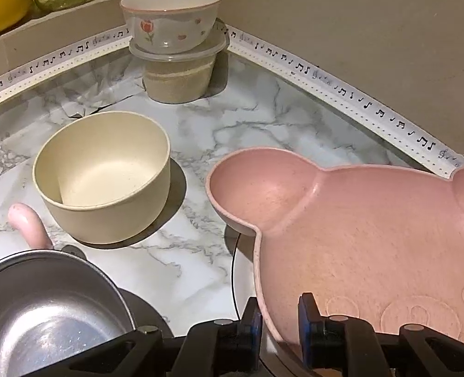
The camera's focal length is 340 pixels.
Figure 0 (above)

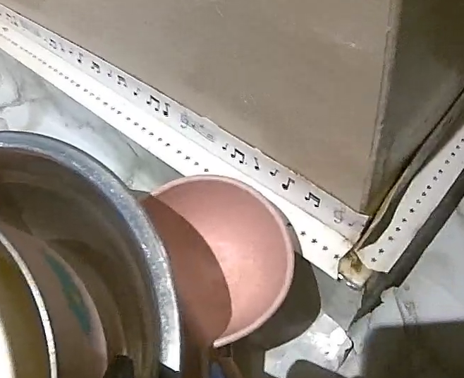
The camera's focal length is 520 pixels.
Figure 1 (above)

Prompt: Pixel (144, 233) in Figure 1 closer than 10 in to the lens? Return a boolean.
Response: true

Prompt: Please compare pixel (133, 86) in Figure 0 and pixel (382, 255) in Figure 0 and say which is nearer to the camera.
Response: pixel (382, 255) in Figure 0

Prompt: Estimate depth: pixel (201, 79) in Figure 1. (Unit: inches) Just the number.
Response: 8.7

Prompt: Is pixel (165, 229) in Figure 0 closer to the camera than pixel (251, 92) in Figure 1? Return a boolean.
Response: false

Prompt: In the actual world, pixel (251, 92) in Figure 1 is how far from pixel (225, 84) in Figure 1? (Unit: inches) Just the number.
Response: 0.6

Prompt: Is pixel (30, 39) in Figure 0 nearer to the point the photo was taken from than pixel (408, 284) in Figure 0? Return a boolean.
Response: false

